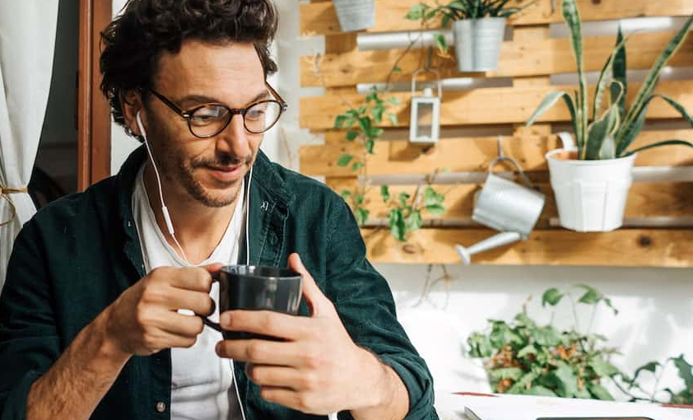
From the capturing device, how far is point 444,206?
2.67 meters

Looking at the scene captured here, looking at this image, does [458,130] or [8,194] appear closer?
[8,194]

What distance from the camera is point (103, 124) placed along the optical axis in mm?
2228

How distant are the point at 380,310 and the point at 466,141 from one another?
1418 mm

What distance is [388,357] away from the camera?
1.23 metres

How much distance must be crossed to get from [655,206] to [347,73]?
1066 mm

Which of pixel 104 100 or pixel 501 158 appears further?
pixel 501 158

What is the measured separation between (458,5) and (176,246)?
1.55 m

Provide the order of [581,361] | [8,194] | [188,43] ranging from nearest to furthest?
[188,43]
[8,194]
[581,361]

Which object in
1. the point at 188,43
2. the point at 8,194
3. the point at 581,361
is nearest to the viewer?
the point at 188,43

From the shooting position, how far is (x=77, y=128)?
225 centimetres

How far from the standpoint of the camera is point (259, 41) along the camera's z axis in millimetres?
1460

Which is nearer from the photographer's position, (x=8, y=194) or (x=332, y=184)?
(x=8, y=194)

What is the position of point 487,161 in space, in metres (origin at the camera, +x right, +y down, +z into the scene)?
(0.45, -0.16, 2.68)

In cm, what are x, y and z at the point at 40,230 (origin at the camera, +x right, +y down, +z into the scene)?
(-54, 3, 140)

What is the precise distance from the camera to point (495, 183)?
2570 mm

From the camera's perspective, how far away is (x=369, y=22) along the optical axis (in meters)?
2.72

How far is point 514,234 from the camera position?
258 centimetres

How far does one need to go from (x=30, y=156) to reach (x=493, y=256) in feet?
4.72

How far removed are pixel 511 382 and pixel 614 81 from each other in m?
0.96

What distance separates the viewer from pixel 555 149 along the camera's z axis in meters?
2.63

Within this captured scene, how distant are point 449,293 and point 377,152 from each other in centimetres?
54

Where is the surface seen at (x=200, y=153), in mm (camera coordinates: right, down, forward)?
(-242, -93, 1346)
